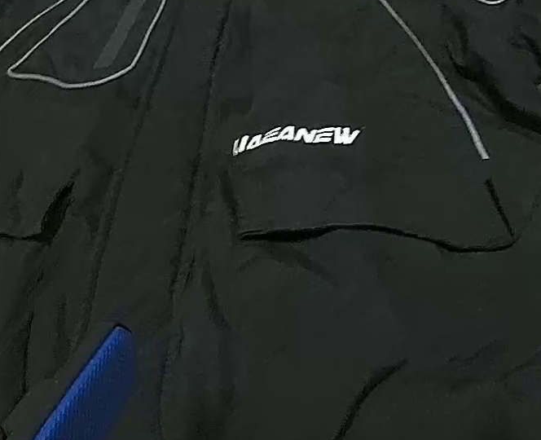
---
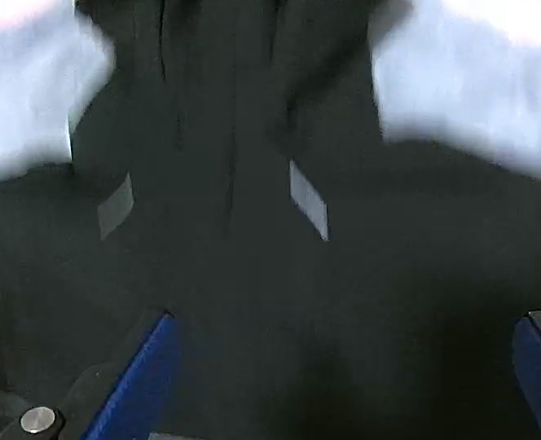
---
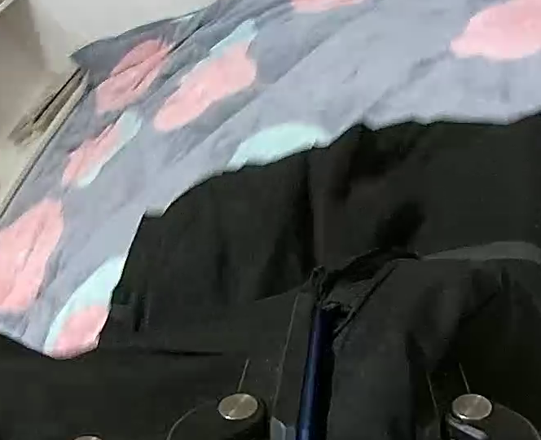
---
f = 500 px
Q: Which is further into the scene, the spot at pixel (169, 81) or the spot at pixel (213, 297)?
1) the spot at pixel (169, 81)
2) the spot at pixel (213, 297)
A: 1
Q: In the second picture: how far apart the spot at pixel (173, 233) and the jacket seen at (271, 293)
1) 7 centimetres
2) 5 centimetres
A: 1
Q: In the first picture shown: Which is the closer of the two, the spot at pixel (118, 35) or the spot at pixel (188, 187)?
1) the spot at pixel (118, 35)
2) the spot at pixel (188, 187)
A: 2
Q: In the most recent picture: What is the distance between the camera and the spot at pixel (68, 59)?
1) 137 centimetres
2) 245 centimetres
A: 1
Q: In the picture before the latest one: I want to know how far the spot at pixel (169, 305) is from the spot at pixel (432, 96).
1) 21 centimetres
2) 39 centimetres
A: 1
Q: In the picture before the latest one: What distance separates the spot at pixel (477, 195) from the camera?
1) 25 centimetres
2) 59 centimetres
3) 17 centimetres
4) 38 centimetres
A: 1
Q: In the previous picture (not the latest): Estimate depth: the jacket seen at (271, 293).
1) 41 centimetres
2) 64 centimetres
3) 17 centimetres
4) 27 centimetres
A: 4
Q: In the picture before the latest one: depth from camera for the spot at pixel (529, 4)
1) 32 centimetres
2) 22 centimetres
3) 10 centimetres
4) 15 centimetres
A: 1
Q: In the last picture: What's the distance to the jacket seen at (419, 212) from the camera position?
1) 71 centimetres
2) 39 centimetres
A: 2
